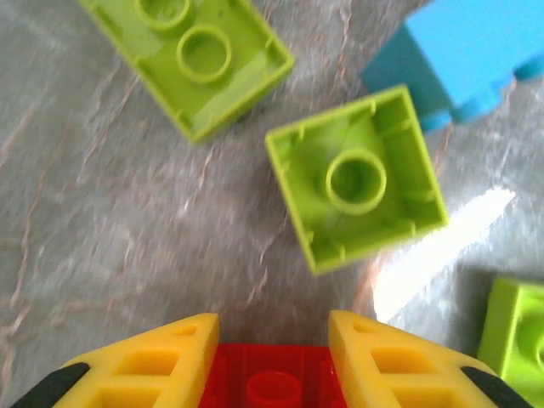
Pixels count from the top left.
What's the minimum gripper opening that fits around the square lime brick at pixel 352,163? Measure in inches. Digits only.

1.2

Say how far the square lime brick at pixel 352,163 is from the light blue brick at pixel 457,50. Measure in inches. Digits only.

1.2

